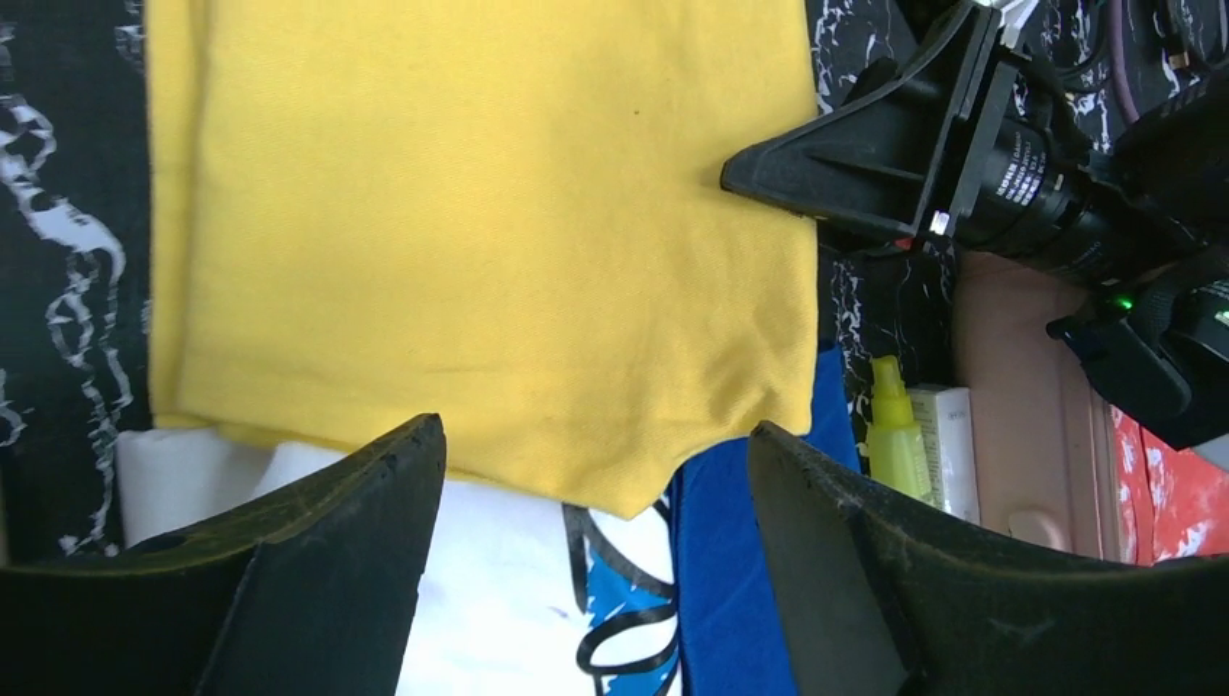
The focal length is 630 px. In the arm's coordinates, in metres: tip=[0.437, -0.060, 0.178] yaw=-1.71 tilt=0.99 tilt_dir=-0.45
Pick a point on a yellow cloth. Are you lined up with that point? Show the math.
Yellow cloth: at (476, 253)
Going straight down, the gripper lands at: (472, 409)
Error right in the image ~ 0.001 m
Error up in the image ~ 0.065 m
Image right, in the arm's axes = (cos(yaw), sin(yaw)) = (cos(-1.71), sin(-1.71)) = (-0.139, -0.990)
Image up, in the arm's axes = (-sin(yaw), cos(yaw)) = (0.990, -0.139)
Move = error right * image right + error up * image up = 0.001 * (-0.139, -0.990) + 0.065 * (0.990, -0.139) = (0.064, -0.010) m
Target = tip + move = (0.437, -0.060) + (0.064, -0.010) = (0.501, -0.070) m
Distance to move = sqrt(0.064**2 + (-0.010)**2) = 0.065 m
Lined up (within 0.02 m)? 0.065 >= 0.02, so no
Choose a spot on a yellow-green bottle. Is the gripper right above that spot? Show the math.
Yellow-green bottle: at (893, 431)
Going straight down, the gripper lands at: (472, 409)
Error right in the image ~ 0.260 m
Error up in the image ~ -0.017 m
Image right, in the arm's axes = (cos(yaw), sin(yaw)) = (cos(-1.71), sin(-1.71)) = (-0.139, -0.990)
Image up, in the arm's axes = (-sin(yaw), cos(yaw)) = (0.990, -0.139)
Move = error right * image right + error up * image up = 0.260 * (-0.139, -0.990) + (-0.017) * (0.990, -0.139) = (-0.053, -0.255) m
Target = tip + move = (0.437, -0.060) + (-0.053, -0.255) = (0.384, -0.315) m
Distance to move = sqrt((-0.053)**2 + (-0.255)**2) = 0.260 m
Lined up (within 0.02 m)? 0.260 >= 0.02, so no
